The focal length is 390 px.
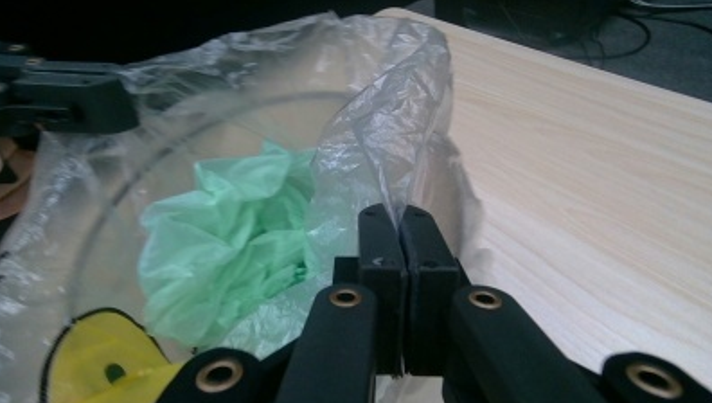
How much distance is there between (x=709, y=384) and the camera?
0.743ft

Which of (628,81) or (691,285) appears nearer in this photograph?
(691,285)

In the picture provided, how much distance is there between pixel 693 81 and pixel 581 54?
0.36 meters

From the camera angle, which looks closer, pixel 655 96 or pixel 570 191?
pixel 570 191

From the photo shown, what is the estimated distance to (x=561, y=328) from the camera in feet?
0.85

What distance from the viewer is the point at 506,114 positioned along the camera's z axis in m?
0.40

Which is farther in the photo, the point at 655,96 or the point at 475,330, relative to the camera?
the point at 655,96

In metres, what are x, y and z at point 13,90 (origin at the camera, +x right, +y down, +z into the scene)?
(-0.141, -0.046, 0.159)

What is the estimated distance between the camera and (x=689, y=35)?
4.757 feet

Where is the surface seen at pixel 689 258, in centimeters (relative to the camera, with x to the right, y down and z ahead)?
(23.3, 4.0, 27.3)

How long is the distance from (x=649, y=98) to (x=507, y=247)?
0.22 meters

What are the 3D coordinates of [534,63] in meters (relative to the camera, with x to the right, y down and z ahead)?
(0.201, -0.155, 0.441)

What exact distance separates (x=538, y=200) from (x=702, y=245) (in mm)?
110

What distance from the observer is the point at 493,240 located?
1.024 feet

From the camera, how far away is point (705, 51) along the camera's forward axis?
1382 millimetres

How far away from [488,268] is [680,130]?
0.22 meters

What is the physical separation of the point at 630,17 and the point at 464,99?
1655 millimetres

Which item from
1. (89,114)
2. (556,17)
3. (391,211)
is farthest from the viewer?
(556,17)

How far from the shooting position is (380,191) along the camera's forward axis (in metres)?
0.13

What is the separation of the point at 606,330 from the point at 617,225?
0.09 meters

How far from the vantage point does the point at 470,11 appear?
1544 mm

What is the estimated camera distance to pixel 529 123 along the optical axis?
384 millimetres

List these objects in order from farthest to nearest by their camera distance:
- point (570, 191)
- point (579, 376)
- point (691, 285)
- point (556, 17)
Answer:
1. point (556, 17)
2. point (570, 191)
3. point (691, 285)
4. point (579, 376)
